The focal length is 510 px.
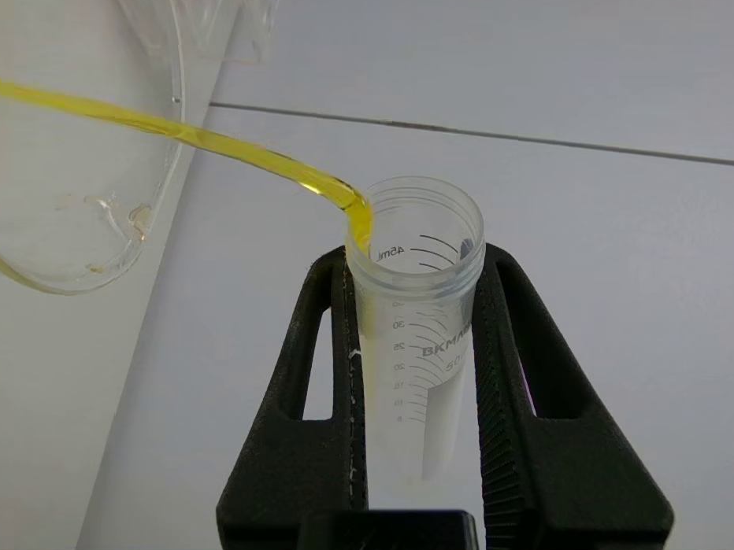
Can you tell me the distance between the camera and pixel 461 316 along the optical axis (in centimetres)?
15.2

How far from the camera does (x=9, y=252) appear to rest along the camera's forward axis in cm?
22.3

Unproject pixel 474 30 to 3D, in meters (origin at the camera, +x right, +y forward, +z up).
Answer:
(0.095, 0.456, 0.217)

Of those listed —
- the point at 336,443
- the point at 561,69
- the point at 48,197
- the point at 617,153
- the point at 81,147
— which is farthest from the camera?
the point at 561,69

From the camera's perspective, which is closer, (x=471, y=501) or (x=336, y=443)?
(x=336, y=443)

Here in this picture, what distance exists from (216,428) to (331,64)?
311 millimetres

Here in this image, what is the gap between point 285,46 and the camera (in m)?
0.45

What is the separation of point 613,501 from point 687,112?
17.14 inches

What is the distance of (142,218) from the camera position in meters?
0.34

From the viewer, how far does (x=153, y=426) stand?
1.115 feet

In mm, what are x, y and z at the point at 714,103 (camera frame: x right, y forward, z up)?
(288, 422, 142)

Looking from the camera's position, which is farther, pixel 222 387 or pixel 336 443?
pixel 222 387

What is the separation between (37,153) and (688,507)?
41.7 cm

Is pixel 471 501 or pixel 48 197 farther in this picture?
pixel 471 501

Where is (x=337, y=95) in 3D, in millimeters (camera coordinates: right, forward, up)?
(-25, 433, 151)

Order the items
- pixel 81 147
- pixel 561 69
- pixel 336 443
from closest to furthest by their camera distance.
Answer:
pixel 336 443, pixel 81 147, pixel 561 69

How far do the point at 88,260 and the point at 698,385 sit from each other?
0.39 meters

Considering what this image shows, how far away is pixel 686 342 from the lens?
1.166 feet

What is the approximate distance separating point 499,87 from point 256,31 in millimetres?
217

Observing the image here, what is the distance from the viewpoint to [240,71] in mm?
443

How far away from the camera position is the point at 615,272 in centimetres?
37.5

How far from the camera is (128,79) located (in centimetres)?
30.2

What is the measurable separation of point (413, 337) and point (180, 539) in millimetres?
255
